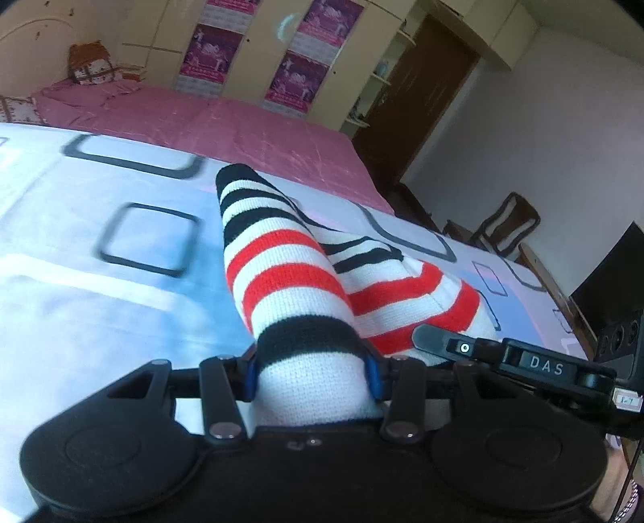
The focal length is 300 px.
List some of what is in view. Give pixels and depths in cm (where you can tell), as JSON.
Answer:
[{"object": "striped knit garment", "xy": [290, 282]}, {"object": "patterned bedsheet", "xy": [80, 289], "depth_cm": 22.2}]

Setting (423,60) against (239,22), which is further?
(423,60)

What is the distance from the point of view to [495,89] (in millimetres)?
2308

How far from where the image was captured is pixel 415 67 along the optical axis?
2.470 metres

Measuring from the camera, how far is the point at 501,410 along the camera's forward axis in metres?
0.058

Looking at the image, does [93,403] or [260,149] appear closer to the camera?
[93,403]

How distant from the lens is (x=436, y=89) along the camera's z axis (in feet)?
8.807

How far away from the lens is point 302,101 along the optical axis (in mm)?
2228

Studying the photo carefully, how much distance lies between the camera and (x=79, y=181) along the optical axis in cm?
30.9

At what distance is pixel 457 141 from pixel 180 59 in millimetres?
2850

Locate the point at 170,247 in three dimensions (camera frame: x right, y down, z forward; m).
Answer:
(-0.164, -0.029, 0.314)

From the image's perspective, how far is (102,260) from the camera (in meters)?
0.257

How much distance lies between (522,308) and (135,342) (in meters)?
0.848

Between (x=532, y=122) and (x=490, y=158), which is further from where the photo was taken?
(x=490, y=158)

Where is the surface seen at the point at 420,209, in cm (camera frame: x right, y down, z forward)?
(120.3, -71.1, 317.8)

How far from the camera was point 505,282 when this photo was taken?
73.1 cm

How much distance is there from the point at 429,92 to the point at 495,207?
59.63 inches

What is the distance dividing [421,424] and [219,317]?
0.819 feet
